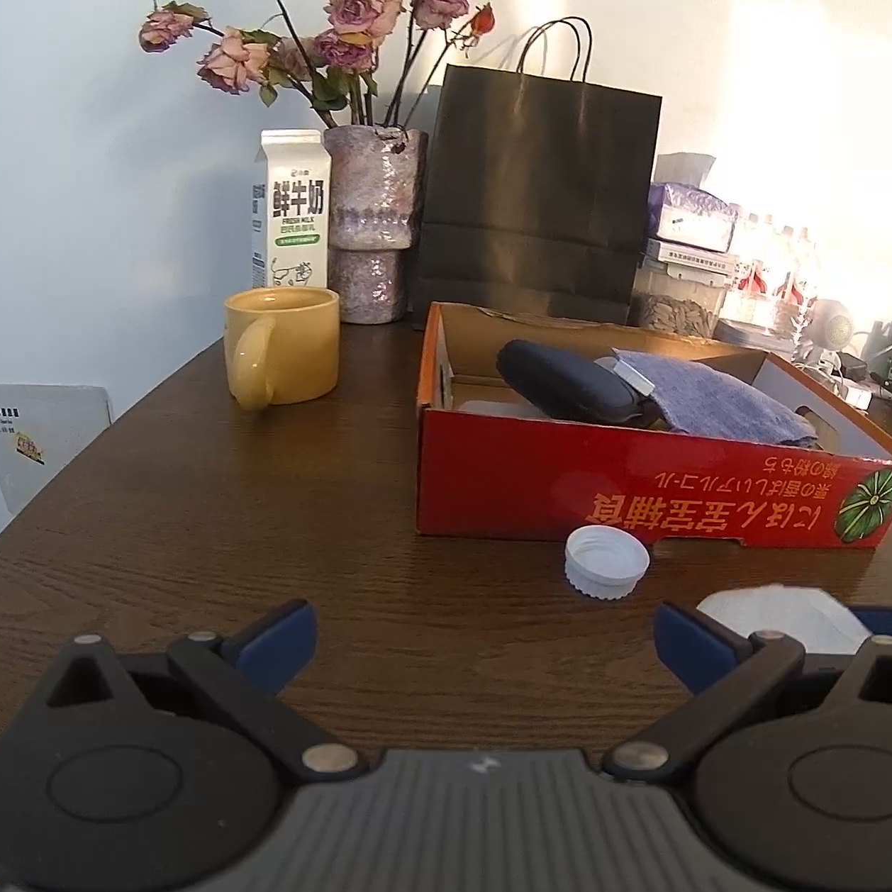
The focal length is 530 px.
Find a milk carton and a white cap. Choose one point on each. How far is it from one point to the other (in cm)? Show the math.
Milk carton: pixel (291, 184), depth ≈ 46.8 cm
White cap: pixel (605, 561), depth ≈ 24.3 cm
Difference across the image ≈ 43.2 cm
Depth difference = 46.8 - 24.3 = 22.5 cm
Distance = √(difference across the image² + depth difference²) = √(43.2² + 22.5²) = 48.7 cm
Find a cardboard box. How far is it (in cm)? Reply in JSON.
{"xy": [491, 475], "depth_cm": 25.2}
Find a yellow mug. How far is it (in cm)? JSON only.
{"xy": [283, 334], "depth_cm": 35.8}
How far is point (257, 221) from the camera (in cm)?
49.9
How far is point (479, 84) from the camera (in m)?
0.480
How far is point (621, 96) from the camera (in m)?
0.475
